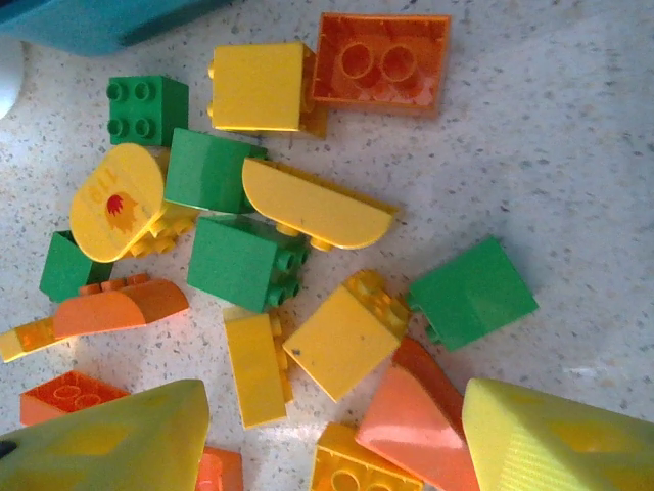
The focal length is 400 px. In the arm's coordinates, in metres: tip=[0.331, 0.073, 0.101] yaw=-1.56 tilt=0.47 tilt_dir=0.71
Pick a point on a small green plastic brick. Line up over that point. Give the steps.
Small green plastic brick: at (243, 263)
Where the gripper would land: (383, 326)
Gap right in the picture: about -0.058 m
Gap up in the picture: about 0.022 m
Picture right, in the arm's axes = (cos(yaw), sin(yaw)) = (cos(-1.56), sin(-1.56)) = (0.011, -1.000)
Picture up, in the arm's axes = (-sin(yaw), cos(yaw)) = (1.000, 0.011)
Move = gap right * picture right + gap up * picture up = -0.058 * (0.011, -1.000) + 0.022 * (1.000, 0.011) = (0.021, 0.058) m
Goal = tip + move = (0.331, 0.073) + (0.021, 0.058) = (0.352, 0.131) m
Length of the move = sqrt(0.021^2 + 0.058^2) = 0.062 m
Lined up to begin with (within 0.02 m)? 0.062 >= 0.02, so no
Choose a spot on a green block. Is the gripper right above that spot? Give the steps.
Green block: at (477, 294)
Where the gripper would land: (383, 326)
Gap right in the picture: about 0.034 m
Gap up in the picture: about 0.012 m
Picture right, in the arm's axes = (cos(yaw), sin(yaw)) = (cos(-1.56), sin(-1.56)) = (0.011, -1.000)
Picture up, in the arm's axes = (-sin(yaw), cos(yaw)) = (1.000, 0.011)
Move = gap right * picture right + gap up * picture up = 0.034 * (0.011, -1.000) + 0.012 * (1.000, 0.011) = (0.012, -0.034) m
Goal = tip + move = (0.331, 0.073) + (0.012, -0.034) = (0.343, 0.039) m
Length of the move = sqrt(0.012^2 + (-0.034)^2) = 0.036 m
Lined up (within 0.02 m)? 0.036 >= 0.02, so no
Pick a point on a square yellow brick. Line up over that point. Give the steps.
Square yellow brick: at (262, 81)
Where the gripper would land: (383, 326)
Gap right in the picture: about -0.046 m
Gap up in the picture: about 0.093 m
Picture right, in the arm's axes = (cos(yaw), sin(yaw)) = (cos(-1.56), sin(-1.56)) = (0.011, -1.000)
Picture up, in the arm's axes = (-sin(yaw), cos(yaw)) = (1.000, 0.011)
Move = gap right * picture right + gap up * picture up = -0.046 * (0.011, -1.000) + 0.093 * (1.000, 0.011) = (0.092, 0.047) m
Goal = tip + move = (0.331, 0.073) + (0.092, 0.047) = (0.423, 0.120) m
Length of the move = sqrt(0.092^2 + 0.047^2) = 0.103 m
Lined up to begin with (within 0.02 m)? 0.103 >= 0.02, so no
